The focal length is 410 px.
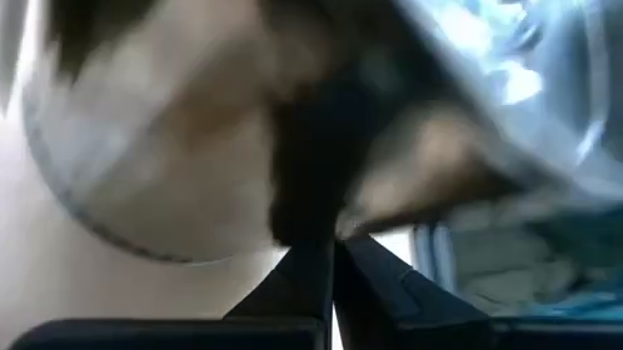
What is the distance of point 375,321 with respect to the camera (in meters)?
0.07

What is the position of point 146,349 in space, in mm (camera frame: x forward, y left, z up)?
(35, 14, -15)

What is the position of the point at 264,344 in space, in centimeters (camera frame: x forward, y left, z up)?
(3.5, 0.4, -1.5)

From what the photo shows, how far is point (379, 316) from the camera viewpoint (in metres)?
0.07

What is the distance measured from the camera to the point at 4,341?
0.261 feet

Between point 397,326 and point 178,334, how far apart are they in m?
0.03

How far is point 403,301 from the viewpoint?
6.4 cm

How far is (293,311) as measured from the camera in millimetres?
60

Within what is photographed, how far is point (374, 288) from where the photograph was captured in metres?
0.07

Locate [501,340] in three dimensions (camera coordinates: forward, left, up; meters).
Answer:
(0.036, -0.017, -0.014)

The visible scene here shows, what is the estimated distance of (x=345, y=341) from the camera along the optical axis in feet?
0.29

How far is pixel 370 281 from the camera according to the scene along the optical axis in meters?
0.07

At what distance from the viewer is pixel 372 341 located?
0.228 ft
